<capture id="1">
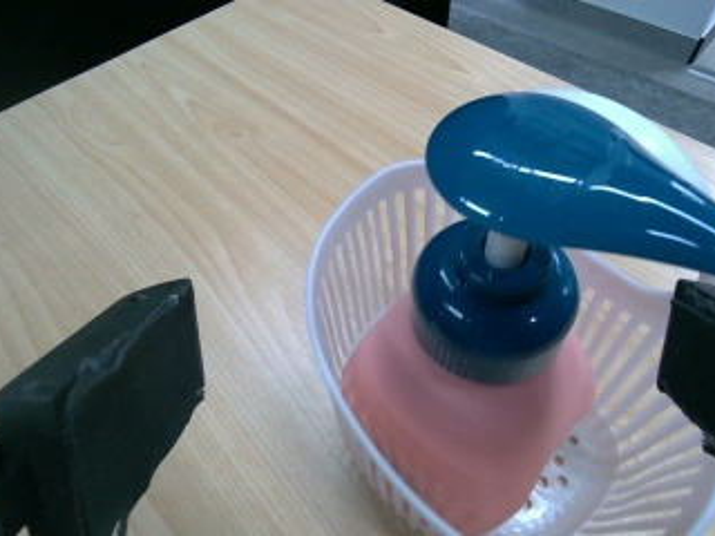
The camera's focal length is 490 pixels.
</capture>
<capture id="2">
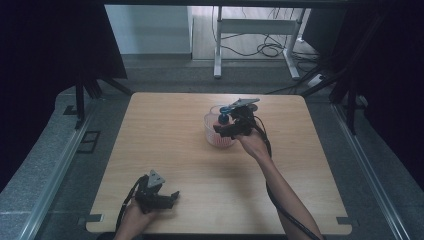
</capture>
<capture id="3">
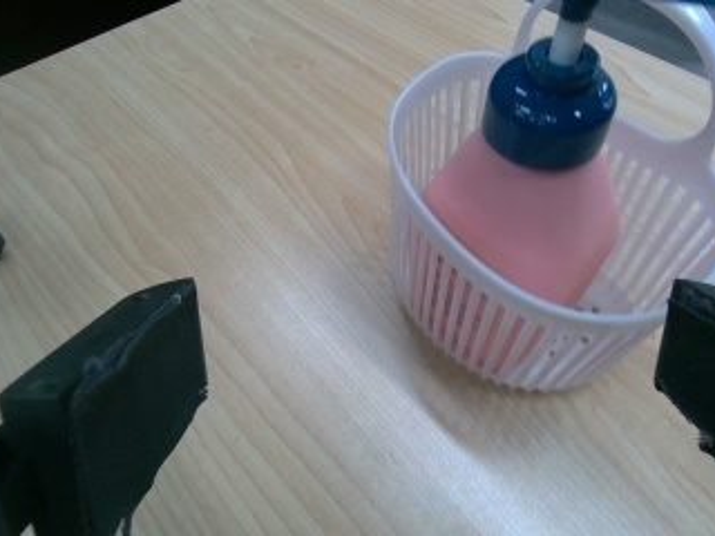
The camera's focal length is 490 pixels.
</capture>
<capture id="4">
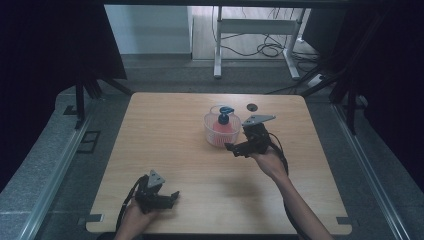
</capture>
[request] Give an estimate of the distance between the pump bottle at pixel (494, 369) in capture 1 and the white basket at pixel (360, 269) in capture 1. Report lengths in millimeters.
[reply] Roughly 97 mm.
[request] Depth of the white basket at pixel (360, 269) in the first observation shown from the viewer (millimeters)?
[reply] 197 mm or so.
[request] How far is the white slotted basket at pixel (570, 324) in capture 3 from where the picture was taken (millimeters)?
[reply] It's about 142 mm away.
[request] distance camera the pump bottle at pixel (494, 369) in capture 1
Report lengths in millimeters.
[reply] Approximately 107 mm.
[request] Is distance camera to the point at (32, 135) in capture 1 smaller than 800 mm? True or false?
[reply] true
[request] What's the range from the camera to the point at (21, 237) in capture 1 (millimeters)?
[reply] Looks like 311 mm.
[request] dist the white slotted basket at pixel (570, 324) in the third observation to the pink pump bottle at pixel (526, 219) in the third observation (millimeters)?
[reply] The distance is about 36 mm.
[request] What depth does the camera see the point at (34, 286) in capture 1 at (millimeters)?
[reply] Its depth is about 288 mm.
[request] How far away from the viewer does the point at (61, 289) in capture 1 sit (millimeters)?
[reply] That's 285 mm.
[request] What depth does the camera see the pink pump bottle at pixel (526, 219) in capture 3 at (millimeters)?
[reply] It's 154 mm away.
